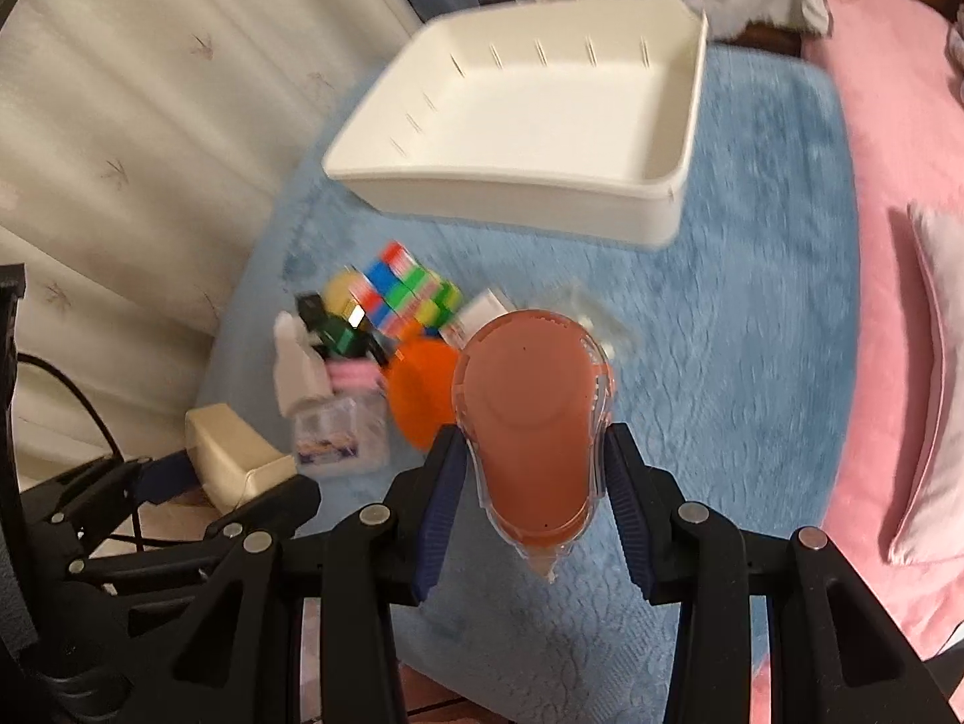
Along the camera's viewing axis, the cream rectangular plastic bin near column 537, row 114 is 14.7 inches out.
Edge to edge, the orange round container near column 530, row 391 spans 1.5 inches.
